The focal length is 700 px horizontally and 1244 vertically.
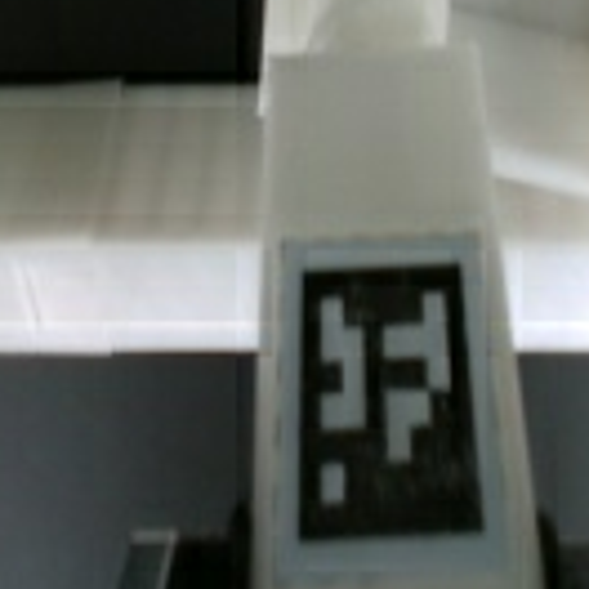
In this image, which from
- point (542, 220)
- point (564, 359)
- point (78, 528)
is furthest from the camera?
point (78, 528)

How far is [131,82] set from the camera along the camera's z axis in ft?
0.58

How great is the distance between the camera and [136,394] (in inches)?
9.05

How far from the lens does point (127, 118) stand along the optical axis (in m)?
0.17

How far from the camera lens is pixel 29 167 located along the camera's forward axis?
0.17 m

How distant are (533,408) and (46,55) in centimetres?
15.2

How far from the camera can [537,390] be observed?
0.708ft

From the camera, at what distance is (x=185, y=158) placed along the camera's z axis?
0.542 feet

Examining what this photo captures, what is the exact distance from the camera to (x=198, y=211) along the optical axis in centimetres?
15.9

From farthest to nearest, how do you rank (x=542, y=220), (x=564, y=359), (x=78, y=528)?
(x=78, y=528) → (x=564, y=359) → (x=542, y=220)

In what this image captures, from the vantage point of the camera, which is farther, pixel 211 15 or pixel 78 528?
pixel 78 528

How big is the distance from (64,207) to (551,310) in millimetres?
111

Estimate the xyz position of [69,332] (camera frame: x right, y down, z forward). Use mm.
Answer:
(-51, 5, 166)

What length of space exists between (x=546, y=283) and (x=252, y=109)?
73mm

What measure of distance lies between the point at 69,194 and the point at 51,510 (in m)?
0.12

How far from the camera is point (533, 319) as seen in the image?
0.16 meters

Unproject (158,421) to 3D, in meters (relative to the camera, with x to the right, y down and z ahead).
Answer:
(-0.044, 0.023, 0.235)

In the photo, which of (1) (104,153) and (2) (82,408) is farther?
(2) (82,408)

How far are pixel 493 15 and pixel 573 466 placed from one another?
11.1 centimetres

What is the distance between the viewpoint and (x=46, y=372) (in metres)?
0.23

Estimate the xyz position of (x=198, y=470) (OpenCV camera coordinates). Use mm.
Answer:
(-32, 33, 246)

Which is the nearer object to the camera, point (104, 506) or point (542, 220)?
point (542, 220)

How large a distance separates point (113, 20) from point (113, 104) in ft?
0.04
